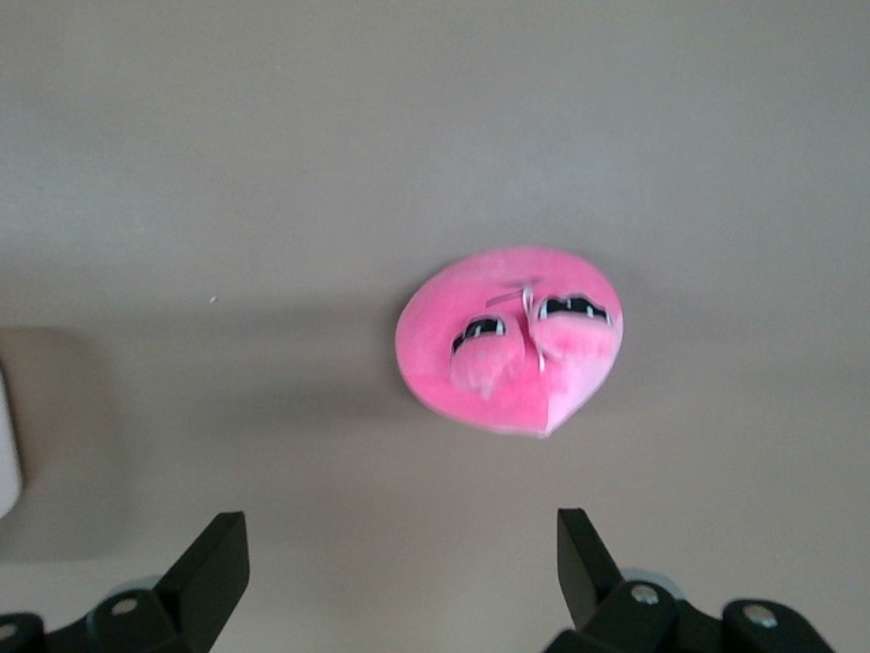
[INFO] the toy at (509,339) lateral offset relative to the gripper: Right 5.6 cm.
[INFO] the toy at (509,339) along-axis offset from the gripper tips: 16.8 cm.
